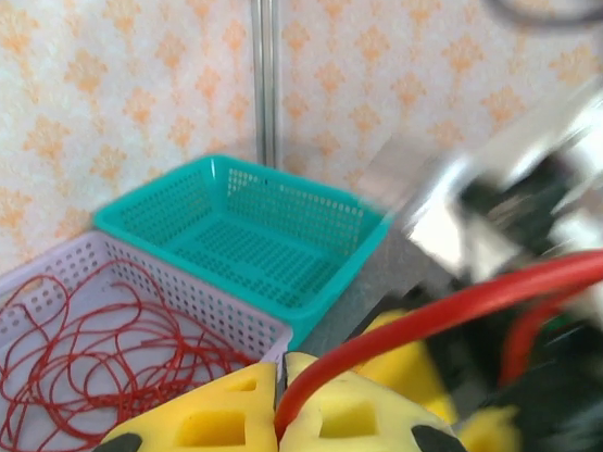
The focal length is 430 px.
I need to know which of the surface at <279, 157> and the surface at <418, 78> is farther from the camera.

surface at <279, 157>

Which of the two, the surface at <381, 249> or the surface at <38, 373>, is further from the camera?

surface at <381, 249>

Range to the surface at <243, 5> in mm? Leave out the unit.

712

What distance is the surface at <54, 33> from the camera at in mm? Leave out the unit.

468

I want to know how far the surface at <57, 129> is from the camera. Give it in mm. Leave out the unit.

505

